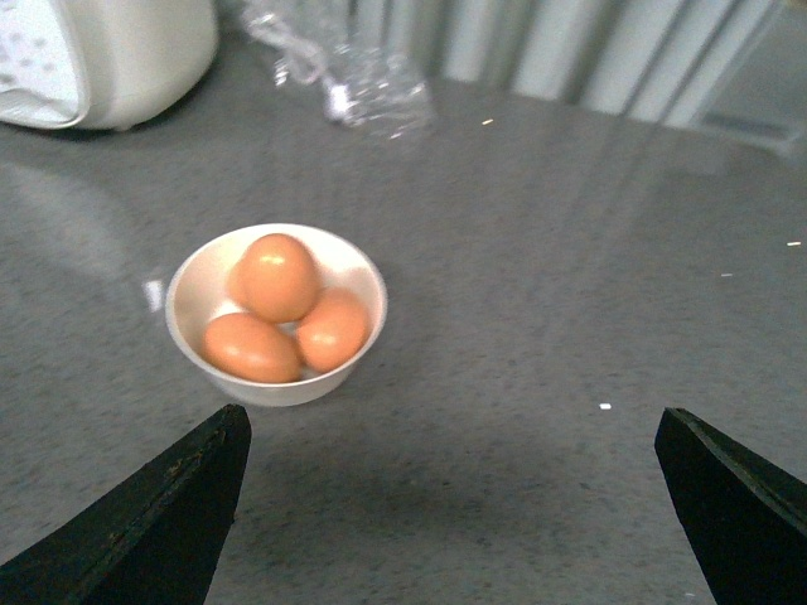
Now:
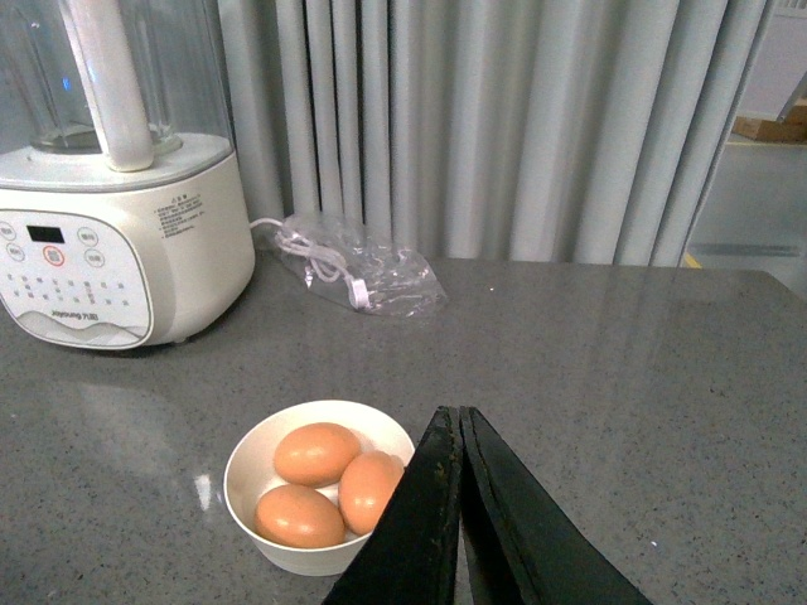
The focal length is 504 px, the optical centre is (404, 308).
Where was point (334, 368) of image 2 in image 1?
[303, 186]
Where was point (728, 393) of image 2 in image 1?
[705, 273]
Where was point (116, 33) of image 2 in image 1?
out of view
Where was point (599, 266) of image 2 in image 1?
[606, 116]
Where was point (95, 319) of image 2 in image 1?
[11, 83]
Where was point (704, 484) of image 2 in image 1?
[662, 357]
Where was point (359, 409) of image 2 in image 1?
[327, 238]
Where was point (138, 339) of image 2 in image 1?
[69, 118]
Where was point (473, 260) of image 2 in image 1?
[471, 84]
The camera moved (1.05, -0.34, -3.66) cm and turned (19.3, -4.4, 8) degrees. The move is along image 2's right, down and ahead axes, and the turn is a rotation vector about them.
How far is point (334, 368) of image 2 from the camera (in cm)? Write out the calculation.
Match in image 1: (303, 186)
Lens distortion: small
With the camera's turn undone = (303, 186) rotated by (-19.3, 4.4, -8) degrees = (341, 370)
Parallax in x = 341 − 334 = 7 px, too small to triangulate
Estimated depth ≈ 47.9 cm
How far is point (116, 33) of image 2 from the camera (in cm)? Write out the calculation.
Match in image 1: out of view, so can't triangulate
Estimated depth ≈ 37.7 cm
